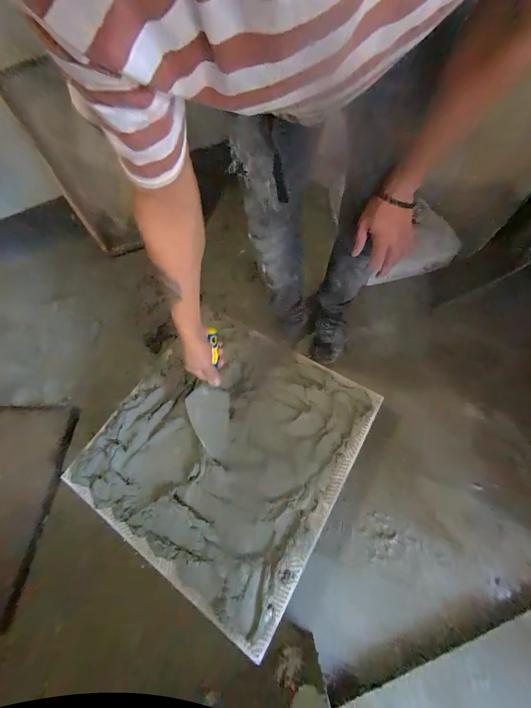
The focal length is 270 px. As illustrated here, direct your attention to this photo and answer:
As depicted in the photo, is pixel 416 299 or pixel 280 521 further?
pixel 416 299

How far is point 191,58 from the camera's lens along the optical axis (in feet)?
0.69

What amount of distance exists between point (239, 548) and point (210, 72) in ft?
2.40

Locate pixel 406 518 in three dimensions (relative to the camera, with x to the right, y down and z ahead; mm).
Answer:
(405, 472, 774)

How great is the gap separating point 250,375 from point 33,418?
37.48 inches

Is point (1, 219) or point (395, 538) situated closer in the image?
point (395, 538)

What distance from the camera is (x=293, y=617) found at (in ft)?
2.26

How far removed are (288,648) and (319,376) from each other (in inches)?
25.84

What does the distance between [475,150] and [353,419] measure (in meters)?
0.99

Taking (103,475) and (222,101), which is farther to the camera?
(103,475)

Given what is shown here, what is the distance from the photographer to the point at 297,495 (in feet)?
1.99

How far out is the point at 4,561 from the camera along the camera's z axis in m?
0.78

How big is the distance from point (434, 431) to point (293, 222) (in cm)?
80.5

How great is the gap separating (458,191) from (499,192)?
0.13 m

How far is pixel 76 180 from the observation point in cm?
103.5

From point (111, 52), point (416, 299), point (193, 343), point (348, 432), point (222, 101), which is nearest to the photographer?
point (111, 52)

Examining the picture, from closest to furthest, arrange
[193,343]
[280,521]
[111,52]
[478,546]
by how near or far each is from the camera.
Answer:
[111,52] → [193,343] → [280,521] → [478,546]

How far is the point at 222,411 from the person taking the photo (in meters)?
0.67

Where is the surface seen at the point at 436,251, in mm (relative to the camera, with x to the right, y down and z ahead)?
(643, -385, 1016)

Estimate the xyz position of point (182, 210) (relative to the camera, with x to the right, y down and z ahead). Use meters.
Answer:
(-0.114, -0.198, 0.373)

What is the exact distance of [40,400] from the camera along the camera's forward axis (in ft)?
3.32

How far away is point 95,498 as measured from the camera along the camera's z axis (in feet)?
2.09

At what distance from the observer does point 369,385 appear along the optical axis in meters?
1.04
